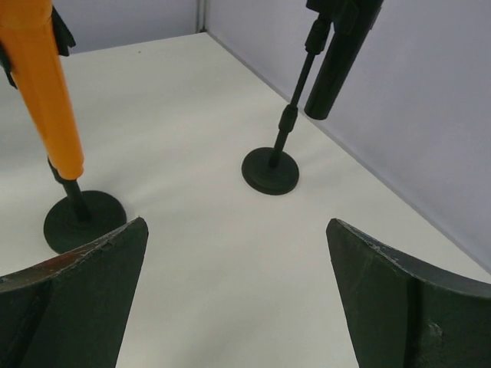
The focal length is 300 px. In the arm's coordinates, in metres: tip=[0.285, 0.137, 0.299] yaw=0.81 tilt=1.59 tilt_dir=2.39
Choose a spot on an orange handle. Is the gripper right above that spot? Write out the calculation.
Orange handle: pixel (26, 26)
Going straight down, the gripper lands at: (195, 356)
Offset right in the picture ≈ -0.139 m
Offset up in the picture ≈ 0.111 m
Picture right, in the arm's axes = (cos(yaw), sin(yaw)) = (cos(0.81), sin(0.81)) = (0.689, 0.724)
Picture up, in the arm's axes = (-sin(yaw), cos(yaw)) = (-0.724, 0.689)
Move = offset right · picture right + offset up · picture up = -0.139 · (0.689, 0.724) + 0.111 · (-0.724, 0.689) = (-0.176, -0.024) m
New position = tip + move = (0.285, 0.137) + (-0.176, -0.024) = (0.109, 0.113) m
Length of the move = √((-0.176)² + (-0.024)²) = 0.178 m
Lined up (within 0.02 m)? 0.178 ≥ 0.02, so no
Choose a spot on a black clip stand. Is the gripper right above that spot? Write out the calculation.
Black clip stand: pixel (84, 216)
Going straight down, the gripper lands at: (195, 356)
Offset right in the picture ≈ -0.176 m
Offset up in the picture ≈ 0.164 m
Picture right, in the arm's axes = (cos(yaw), sin(yaw)) = (cos(0.81), sin(0.81)) = (0.689, 0.724)
Picture up, in the arm's axes = (-sin(yaw), cos(yaw)) = (-0.724, 0.689)
Move = offset right · picture right + offset up · picture up = -0.176 · (0.689, 0.724) + 0.164 · (-0.724, 0.689) = (-0.240, -0.014) m
New position = tip + move = (0.285, 0.137) + (-0.240, -0.014) = (0.045, 0.123) m
Length of the move = √((-0.240)² + (-0.014)²) = 0.240 m
Lined up (within 0.02 m)? 0.240 ≥ 0.02, so no
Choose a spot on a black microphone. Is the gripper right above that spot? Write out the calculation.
Black microphone: pixel (345, 46)
Going straight down, the gripper lands at: (195, 356)
Offset right in the picture ≈ 0.120 m
Offset up in the picture ≈ 0.262 m
Picture right, in the arm's axes = (cos(yaw), sin(yaw)) = (cos(0.81), sin(0.81)) = (0.689, 0.724)
Picture up, in the arm's axes = (-sin(yaw), cos(yaw)) = (-0.724, 0.689)
Move = offset right · picture right + offset up · picture up = 0.120 · (0.689, 0.724) + 0.262 · (-0.724, 0.689) = (-0.107, 0.267) m
New position = tip + move = (0.285, 0.137) + (-0.107, 0.267) = (0.178, 0.404) m
Length of the move = √((-0.107)² + 0.267²) = 0.288 m
Lined up (within 0.02 m)? 0.288 ≥ 0.02, so no
